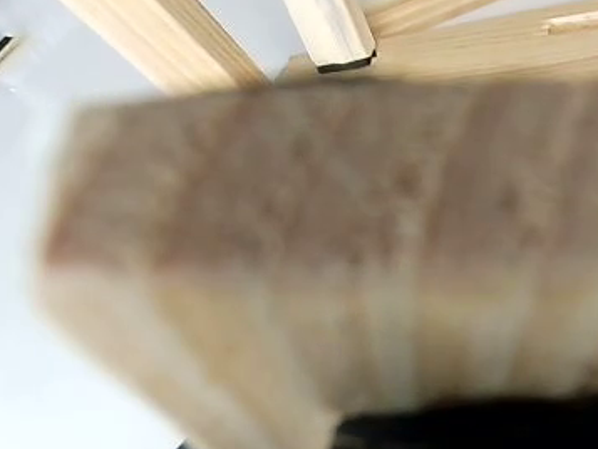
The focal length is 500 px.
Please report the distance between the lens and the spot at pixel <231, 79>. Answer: ~225 mm.
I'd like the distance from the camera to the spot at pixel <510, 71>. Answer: ~249 mm.
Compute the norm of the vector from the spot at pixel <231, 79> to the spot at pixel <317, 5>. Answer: ~107 mm.
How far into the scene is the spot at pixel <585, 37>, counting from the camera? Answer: ~241 mm.
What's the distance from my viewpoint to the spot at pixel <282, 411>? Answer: ~47 mm.
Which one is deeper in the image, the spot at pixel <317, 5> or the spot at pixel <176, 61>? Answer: The spot at pixel <317, 5>.
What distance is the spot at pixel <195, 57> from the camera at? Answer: ~219 mm.
